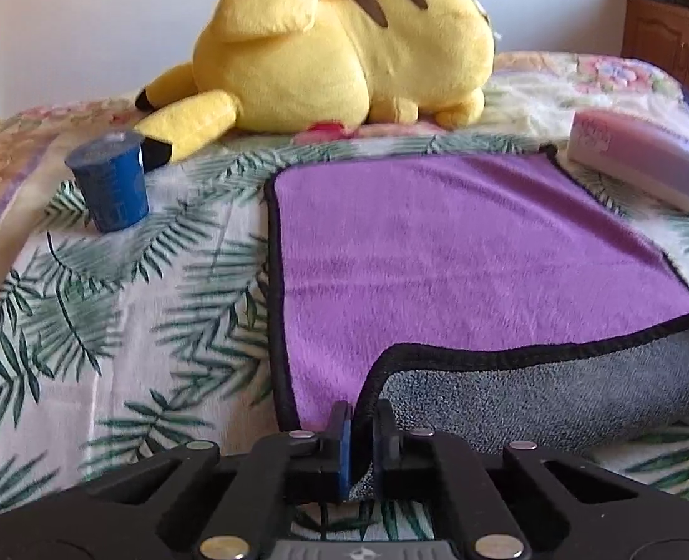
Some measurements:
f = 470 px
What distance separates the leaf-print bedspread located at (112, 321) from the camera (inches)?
About 10.2 inches

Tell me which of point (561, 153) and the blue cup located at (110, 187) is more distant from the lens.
Point (561, 153)

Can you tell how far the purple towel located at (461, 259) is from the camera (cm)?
About 29.1 centimetres

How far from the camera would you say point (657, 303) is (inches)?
About 10.0 inches

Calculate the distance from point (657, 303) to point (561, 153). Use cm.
About 25.2 centimetres

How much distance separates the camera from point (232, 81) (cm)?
About 47.6 centimetres

